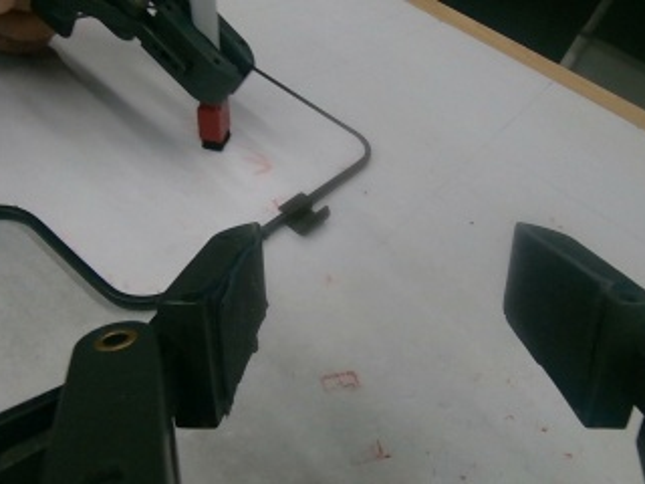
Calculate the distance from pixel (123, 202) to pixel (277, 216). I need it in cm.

roughly 6.6 centimeters

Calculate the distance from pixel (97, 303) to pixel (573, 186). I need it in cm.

roughly 27.7 centimeters

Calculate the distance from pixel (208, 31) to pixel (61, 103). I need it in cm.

roughly 9.5 centimeters

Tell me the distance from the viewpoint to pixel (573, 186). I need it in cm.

roughly 27.6 centimeters

